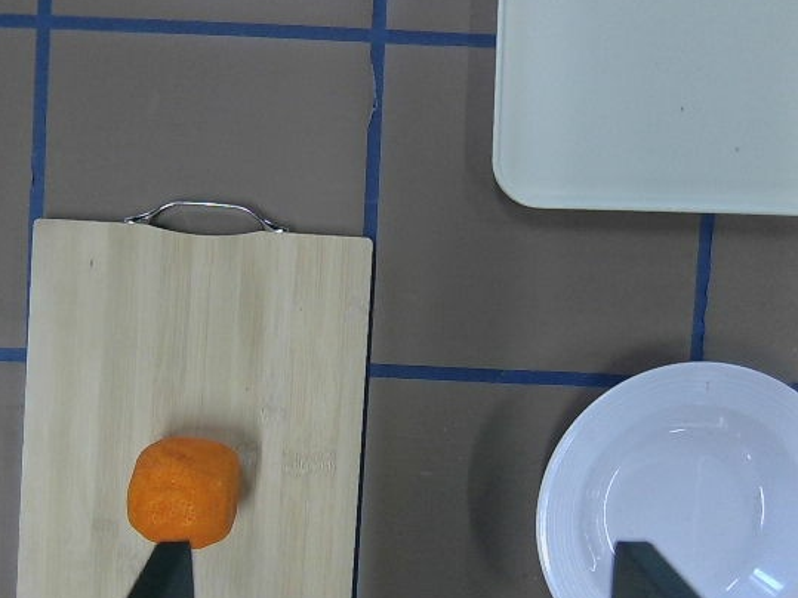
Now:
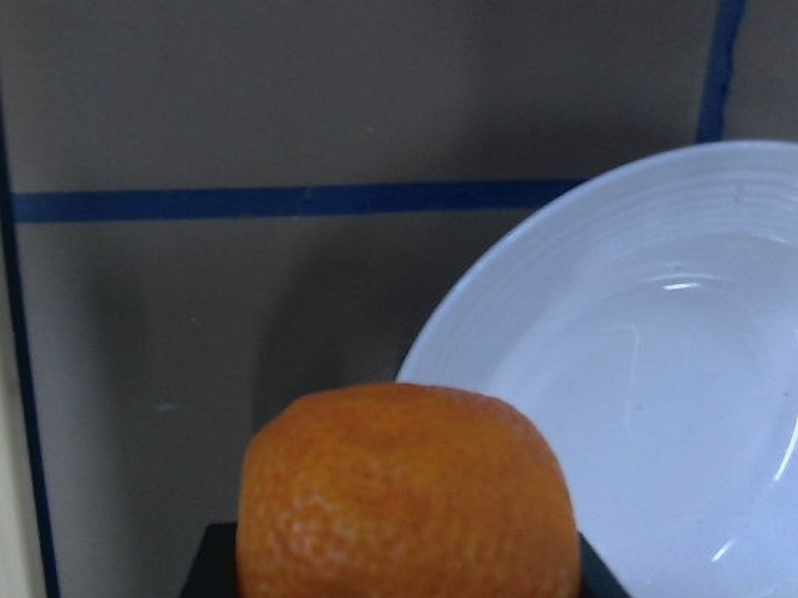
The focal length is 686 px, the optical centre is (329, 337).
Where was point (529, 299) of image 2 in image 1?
[610, 426]
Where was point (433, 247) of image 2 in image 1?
[562, 402]
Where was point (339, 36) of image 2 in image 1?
[522, 307]
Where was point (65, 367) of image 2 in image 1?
[383, 446]
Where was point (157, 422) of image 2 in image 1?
[421, 479]
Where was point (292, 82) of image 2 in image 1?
[500, 325]
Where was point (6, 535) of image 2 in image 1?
[343, 529]
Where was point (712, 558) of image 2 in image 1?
[720, 587]
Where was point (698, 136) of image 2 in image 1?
[691, 359]
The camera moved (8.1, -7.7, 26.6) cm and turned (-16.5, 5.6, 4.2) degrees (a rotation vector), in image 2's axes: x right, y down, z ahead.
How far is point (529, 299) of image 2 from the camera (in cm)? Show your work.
In image 1: (610, 426)
Lens distortion: small
With the camera's turn undone = (610, 426) rotated by (16.5, -5.6, -4.2) degrees = (535, 209)
Parallax in y = 209 - 299 = -90 px
Pixels from centre = 209 - 337 = -128 px
Depth = (focal length * move down - pixels from centre * move ahead) / parallax = (686 * (-7.7) - (-128) * 26.6) / (-90) = (-5282.2 - (-3404.8)) / (-90) = -1877.4 / (-90) = 20.9 cm
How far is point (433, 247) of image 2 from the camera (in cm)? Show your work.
In image 1: (562, 402)
Lens distortion: small
With the camera's turn undone = (562, 402) rotated by (16.5, -5.6, -4.2) degrees = (489, 189)
Parallax in y = 189 - 247 = -58 px
Pixels from centre = 189 - 337 = -148 px
Depth = (focal length * move down - pixels from centre * move ahead) / parallax = (686 * (-7.7) - (-148) * 26.6) / (-58) = (-5282.2 - (-3936.8)) / (-58) = -1345.4 / (-58) = 23.2 cm
